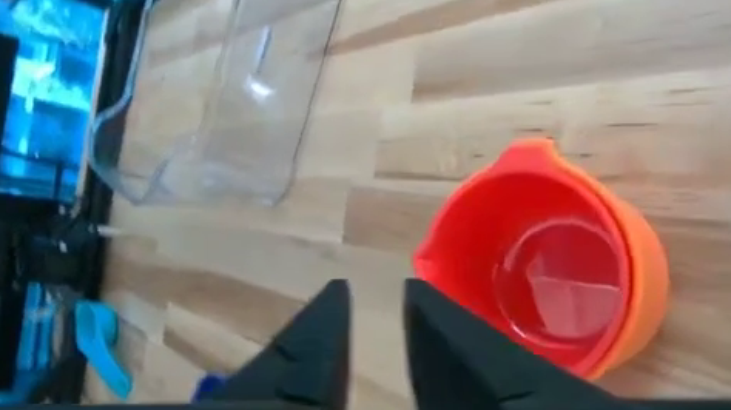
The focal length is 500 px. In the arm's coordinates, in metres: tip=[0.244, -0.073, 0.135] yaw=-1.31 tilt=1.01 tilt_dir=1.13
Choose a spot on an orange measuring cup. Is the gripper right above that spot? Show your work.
Orange measuring cup: at (542, 252)
Going straight down, the gripper lands at: (642, 311)
Gap right in the picture ≈ -0.034 m
Gap up in the picture ≈ 0.027 m
Picture right, in the arm's axes = (cos(yaw), sin(yaw)) = (cos(-1.31), sin(-1.31)) = (0.258, -0.966)
Picture up, in the arm's axes = (-sin(yaw), cos(yaw)) = (0.966, 0.258)
Move = gap right × picture right + gap up × picture up = -0.034 × (0.258, -0.966) + 0.027 × (0.966, 0.258) = (0.017, 0.040) m
Target = tip + move = (0.244, -0.073) + (0.017, 0.040) = (0.261, -0.033) m
Length of the move = √(0.017² + 0.040²) = 0.043 m
Lined up (within 0.02 m)? 0.043 ≥ 0.02, so no
